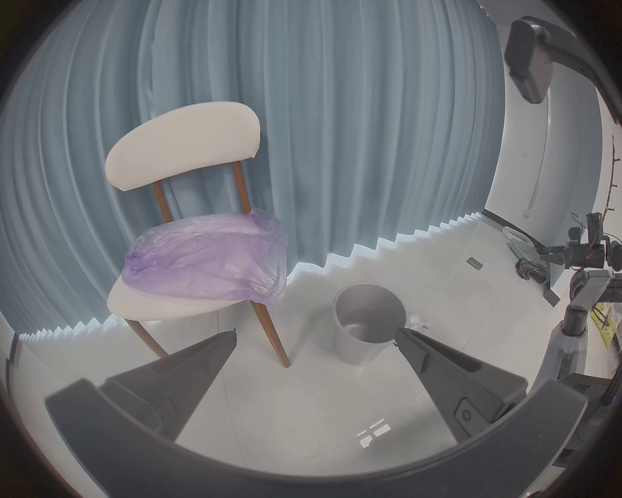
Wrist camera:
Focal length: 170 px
Find the distance between point (377, 302) and the camera.
Answer: 53.3 cm.
What's the distance to point (247, 344) from the camera position?
Answer: 59.4 cm.
I'd like the distance from the camera to point (260, 97).
Answer: 40.5 cm.
Say the depth of point (405, 230).
Answer: 110.9 cm.
Tell me the distance from the viewpoint to point (417, 314).
Answer: 69.2 cm.
the depth at point (248, 189)?
Answer: 58.8 cm.
Give an estimate of the distance between point (417, 314) and point (248, 189).
Answer: 91.6 cm.
